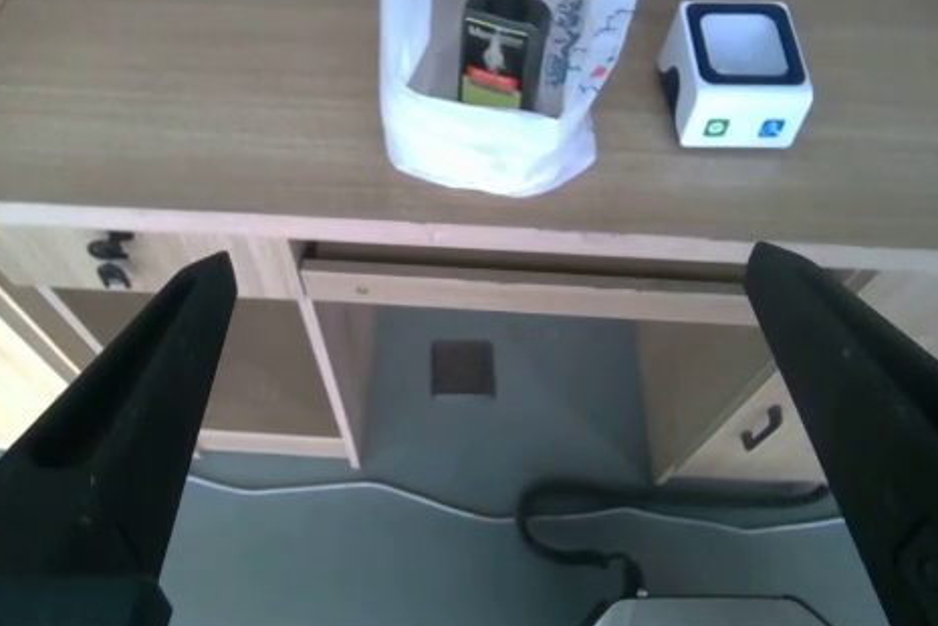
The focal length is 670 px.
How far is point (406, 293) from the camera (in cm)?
63.6
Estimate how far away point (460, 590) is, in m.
1.051
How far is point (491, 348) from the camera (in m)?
1.273
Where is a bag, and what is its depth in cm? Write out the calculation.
Position in the image: (497, 116)
Endpoints: (380, 60), (616, 60)
Size in the image = 616 - 380 = 236 px
Real size ≈ 17.3 cm
Distance = focal length * real size / size in the image = 670 * 17.3 / 236 = 49.1 cm
